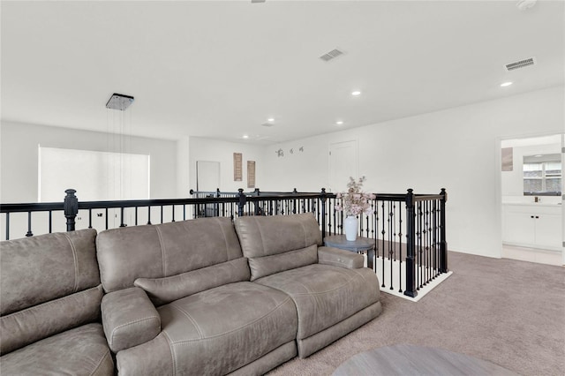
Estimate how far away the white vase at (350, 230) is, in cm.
303.1
